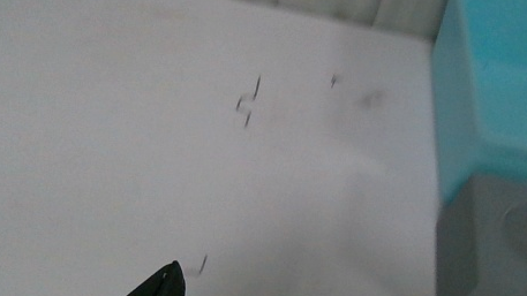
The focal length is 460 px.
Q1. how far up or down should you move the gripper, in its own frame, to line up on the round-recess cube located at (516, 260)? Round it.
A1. Down by 0.13 m.

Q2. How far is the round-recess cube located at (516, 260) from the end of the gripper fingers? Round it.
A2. About 0.23 m.

